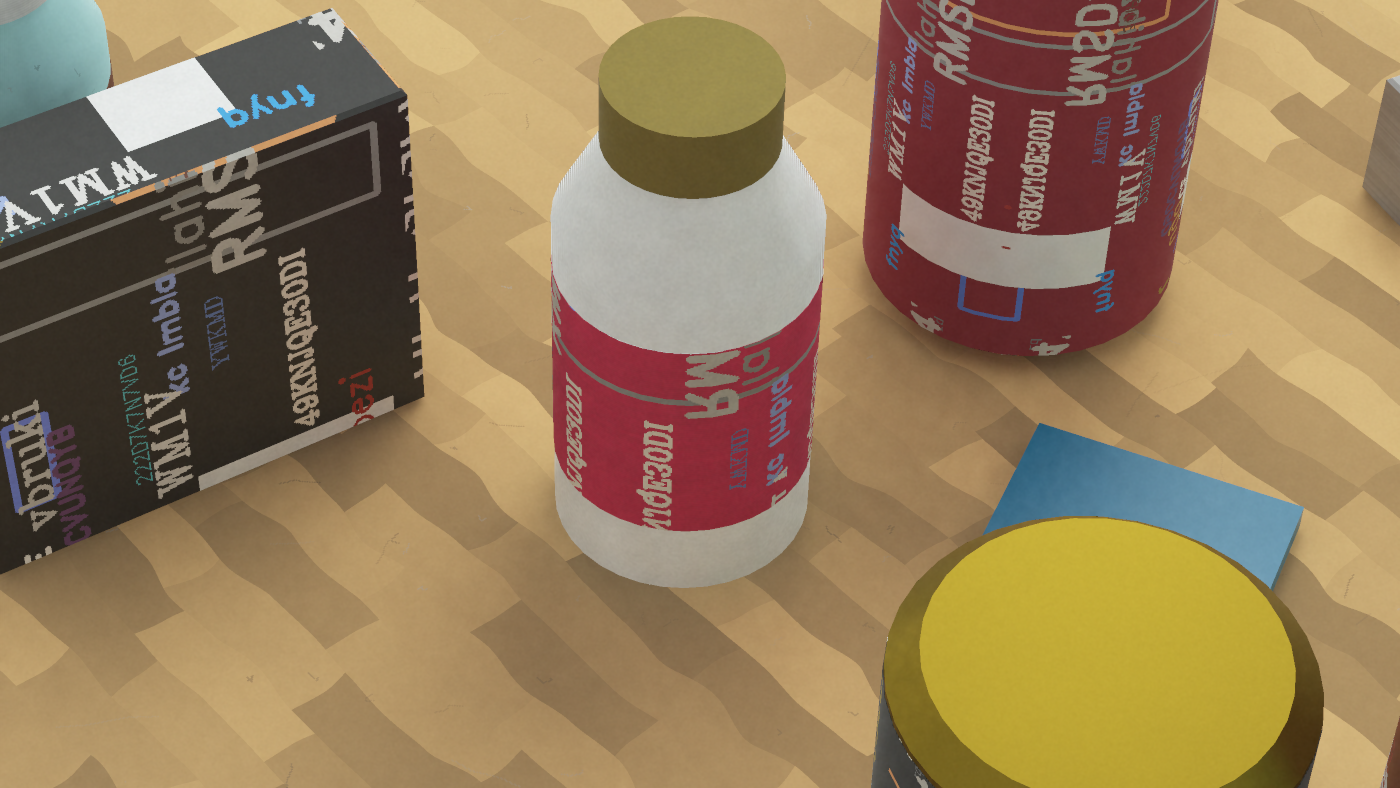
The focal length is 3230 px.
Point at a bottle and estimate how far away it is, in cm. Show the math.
Position in the image: (686, 311)
Edges: (551, 302), (820, 302)
Size in the image = 820 − 551 = 269 px
Real size ≈ 4.5 cm
Depth = focal length × real size ÷ size in the image = 3230 × 4.5 ÷ 269 = 54.0 cm
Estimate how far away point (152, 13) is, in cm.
67.8
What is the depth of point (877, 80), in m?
0.592
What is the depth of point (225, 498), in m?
0.582
